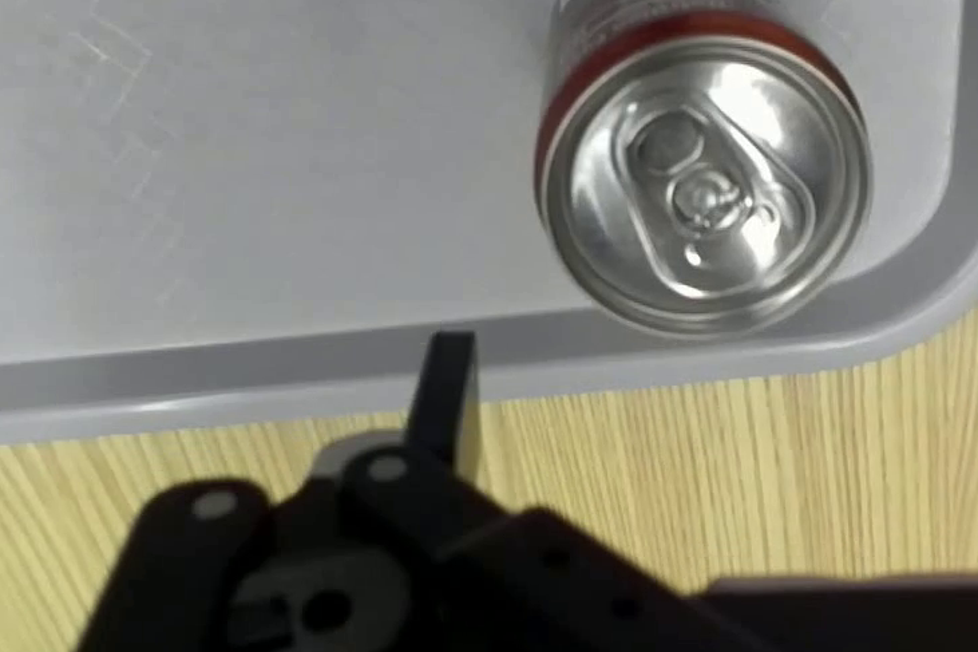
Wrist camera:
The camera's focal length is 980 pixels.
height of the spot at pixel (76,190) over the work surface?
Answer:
roughly 0.0 cm
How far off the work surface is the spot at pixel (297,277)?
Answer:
roughly 0.0 cm
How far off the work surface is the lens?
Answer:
roughly 25.4 cm
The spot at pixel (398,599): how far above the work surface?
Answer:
roughly 17.7 cm
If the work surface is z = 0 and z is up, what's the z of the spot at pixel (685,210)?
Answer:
roughly 10.7 cm
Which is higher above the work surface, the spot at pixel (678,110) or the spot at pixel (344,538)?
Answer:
the spot at pixel (344,538)
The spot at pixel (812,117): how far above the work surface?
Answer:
roughly 10.6 cm
